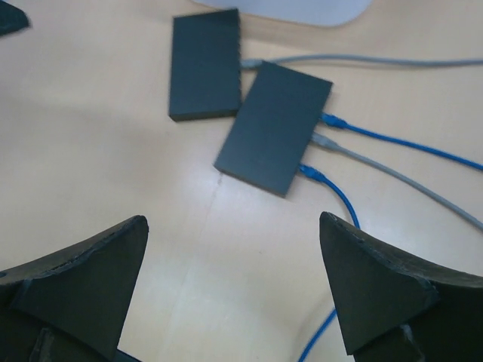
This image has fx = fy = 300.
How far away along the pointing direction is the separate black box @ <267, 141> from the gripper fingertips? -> 0.201 metres.
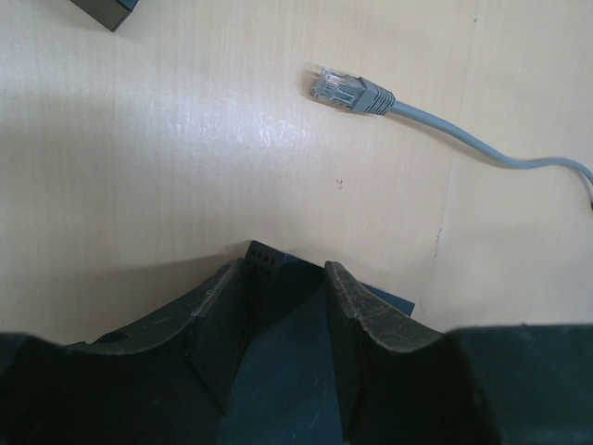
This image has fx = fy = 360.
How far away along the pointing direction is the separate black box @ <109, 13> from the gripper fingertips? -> 0.027 metres.
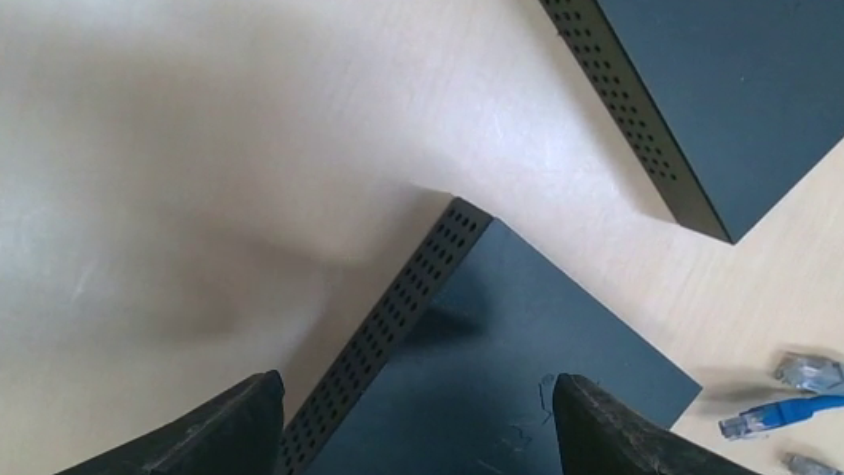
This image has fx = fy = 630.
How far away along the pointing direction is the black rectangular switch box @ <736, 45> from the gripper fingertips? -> 0.069 metres.
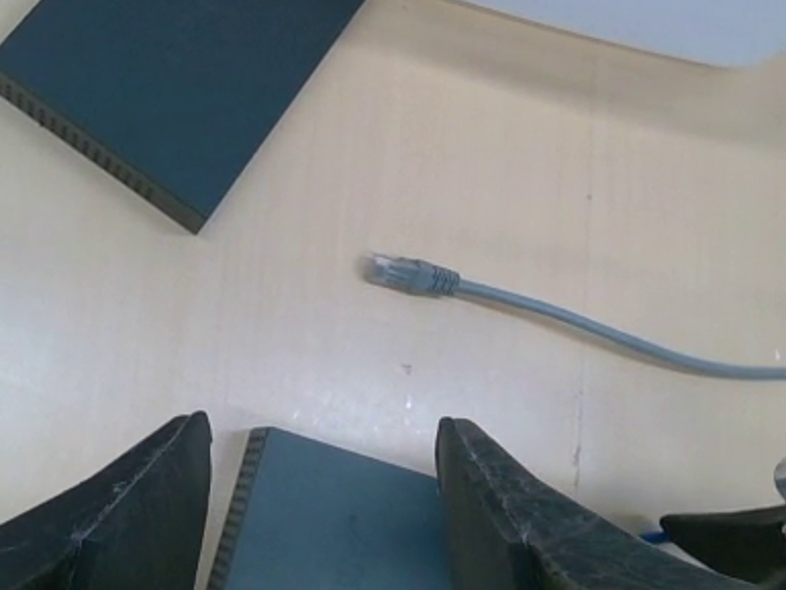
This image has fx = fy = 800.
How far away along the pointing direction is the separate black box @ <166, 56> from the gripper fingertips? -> 0.208 metres.
